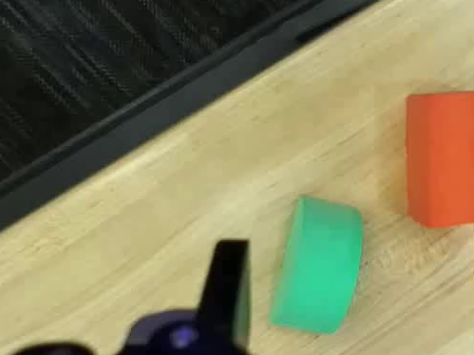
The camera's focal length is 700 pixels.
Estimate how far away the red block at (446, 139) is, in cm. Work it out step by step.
True size ≈ 7.5 cm
Edge pixels: (446, 92), (448, 226)
Apparent size = sqrt((448 - 446)^2 + (226 - 92)^2) = 134 px
Depth = focal length * true size / apparent size = 700 * 7.5 / 134 = 39.2 cm
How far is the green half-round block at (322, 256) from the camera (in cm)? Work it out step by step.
True size ≈ 7.4 cm
Edge pixels: (306, 330), (335, 203)
Apparent size = sqrt((335 - 306)^2 + (330 - 203)^2) = 130 px
Depth = focal length * true size / apparent size = 700 * 7.4 / 130 = 39.8 cm
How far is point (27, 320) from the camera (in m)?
0.40
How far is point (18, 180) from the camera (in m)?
1.31
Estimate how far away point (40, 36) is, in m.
1.27
